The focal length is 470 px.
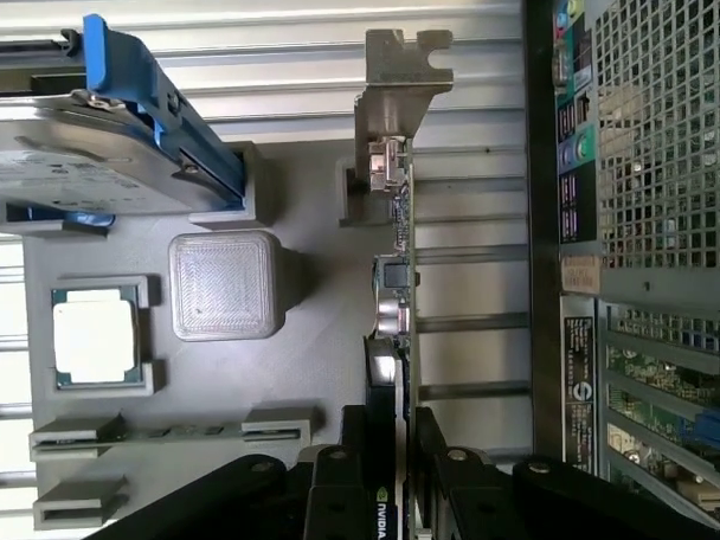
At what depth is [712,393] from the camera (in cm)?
14.5

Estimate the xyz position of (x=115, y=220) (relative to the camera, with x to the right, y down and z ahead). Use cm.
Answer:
(-13.6, -2.7, 25.7)

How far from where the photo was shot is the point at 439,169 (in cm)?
26.9

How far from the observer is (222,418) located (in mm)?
259

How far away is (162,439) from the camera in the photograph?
24.8cm

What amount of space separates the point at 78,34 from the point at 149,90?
1.9 cm

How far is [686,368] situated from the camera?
0.168 m

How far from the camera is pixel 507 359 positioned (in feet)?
0.883

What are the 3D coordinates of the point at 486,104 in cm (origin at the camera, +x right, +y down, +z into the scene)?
(7.2, -9.4, 26.9)

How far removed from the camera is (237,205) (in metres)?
0.229

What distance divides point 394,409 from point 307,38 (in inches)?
8.59

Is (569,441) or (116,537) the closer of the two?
(116,537)

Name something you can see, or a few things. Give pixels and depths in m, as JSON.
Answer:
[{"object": "hard drive", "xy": [83, 154], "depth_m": 0.144}, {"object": "gpu", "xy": [398, 274], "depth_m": 0.156}, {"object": "processor chip", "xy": [95, 336], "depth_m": 0.243}, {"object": "grey holder tray", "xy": [320, 357], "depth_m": 0.261}]

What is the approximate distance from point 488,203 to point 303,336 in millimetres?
129

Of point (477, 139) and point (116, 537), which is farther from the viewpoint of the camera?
point (477, 139)

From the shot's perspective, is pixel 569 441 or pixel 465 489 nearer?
pixel 465 489

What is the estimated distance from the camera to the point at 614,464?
236mm

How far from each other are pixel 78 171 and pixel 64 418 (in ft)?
0.538
